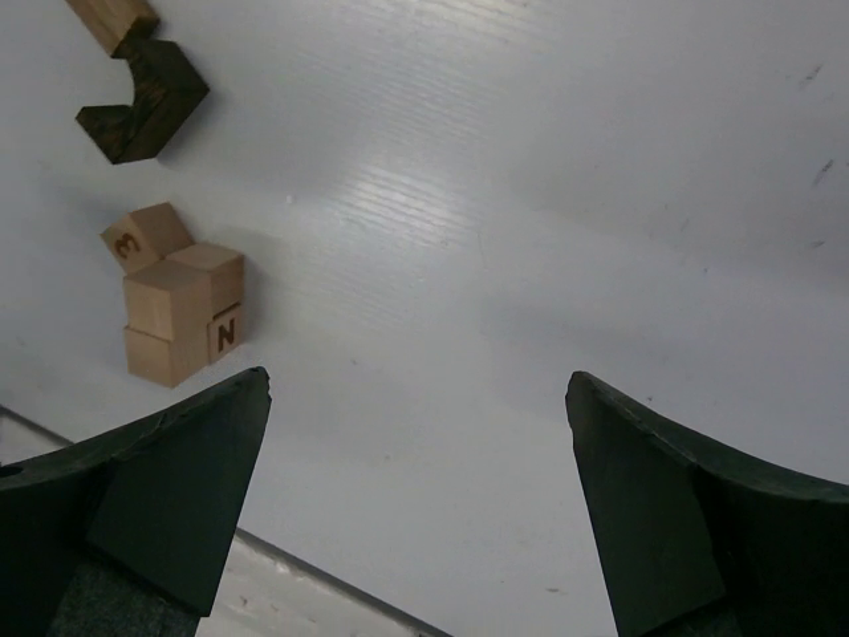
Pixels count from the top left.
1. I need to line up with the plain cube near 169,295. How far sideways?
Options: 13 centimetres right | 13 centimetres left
13 centimetres left
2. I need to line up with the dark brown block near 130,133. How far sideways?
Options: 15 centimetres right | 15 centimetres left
15 centimetres left
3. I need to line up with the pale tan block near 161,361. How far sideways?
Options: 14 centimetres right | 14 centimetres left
14 centimetres left
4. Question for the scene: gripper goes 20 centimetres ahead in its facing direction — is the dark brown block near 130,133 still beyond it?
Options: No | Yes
No
